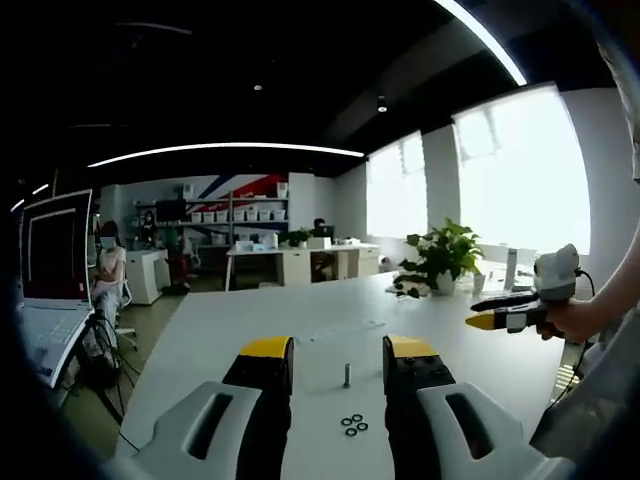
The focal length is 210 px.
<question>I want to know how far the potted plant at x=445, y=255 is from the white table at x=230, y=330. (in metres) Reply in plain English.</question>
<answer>Straight-line distance, the potted plant at x=445, y=255 to the white table at x=230, y=330: 0.867 m.</answer>
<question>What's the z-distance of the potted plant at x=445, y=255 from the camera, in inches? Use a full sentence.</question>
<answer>In camera coordinates, the potted plant at x=445, y=255 has a depth of 31.8 in.</answer>
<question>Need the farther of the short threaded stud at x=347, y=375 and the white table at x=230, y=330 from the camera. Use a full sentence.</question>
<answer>Of the short threaded stud at x=347, y=375 and the white table at x=230, y=330, the more remote from the camera is the white table.</answer>
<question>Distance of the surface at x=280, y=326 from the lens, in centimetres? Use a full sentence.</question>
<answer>In this image, the depth of the surface at x=280, y=326 is roughly 62.9 cm.</answer>
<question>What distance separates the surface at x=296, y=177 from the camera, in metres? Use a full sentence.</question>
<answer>The surface at x=296, y=177 lies at roughly 4.859 m from the camera.</answer>
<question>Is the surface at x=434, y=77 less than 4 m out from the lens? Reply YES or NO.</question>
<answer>YES</answer>
